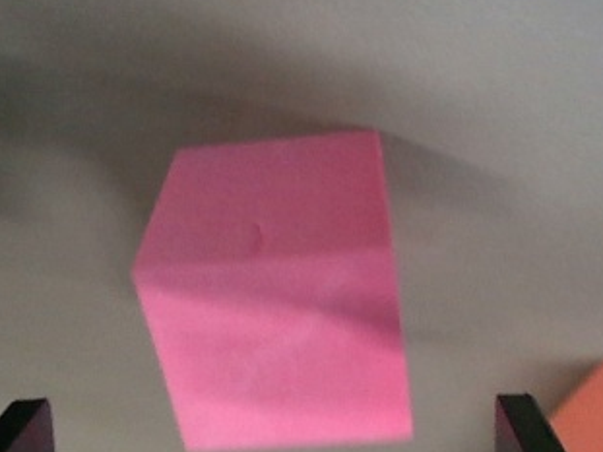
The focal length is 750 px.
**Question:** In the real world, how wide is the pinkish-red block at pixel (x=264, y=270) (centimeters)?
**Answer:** Approximately 5.7 centimeters.

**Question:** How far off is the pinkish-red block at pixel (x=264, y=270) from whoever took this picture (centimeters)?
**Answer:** About 16.5 centimeters.

